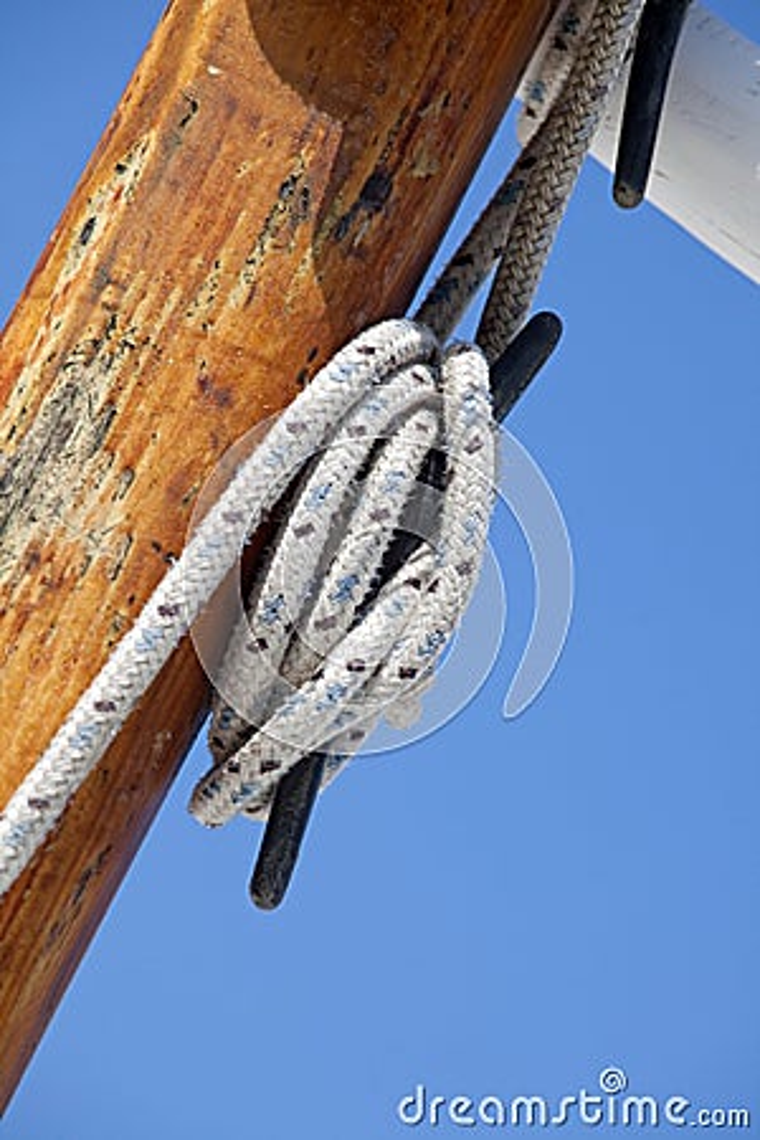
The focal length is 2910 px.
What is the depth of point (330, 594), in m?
0.833
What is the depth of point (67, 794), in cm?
80.6
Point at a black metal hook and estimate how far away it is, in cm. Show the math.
Pixel: (399, 551)
Edges: (252, 895), (540, 312)
Size in pixels = √((540 − 252)² + (895 − 312)²) = 650 px
Physical size ≈ 19.2 cm
Distance from the camera = focal length × physical size ÷ size in pixels = 2910 × 19.2 ÷ 650 = 86.0 cm
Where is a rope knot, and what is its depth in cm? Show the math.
Pixel: (358, 566)
Edges: (252, 814), (454, 348)
Size in pixels = √((454 − 252)² + (814 − 348)²) = 508 px
Physical size ≈ 14.6 cm
Distance from the camera = focal length × physical size ÷ size in pixels = 2910 × 14.6 ÷ 508 = 83.6 cm
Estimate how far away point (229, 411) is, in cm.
82.4
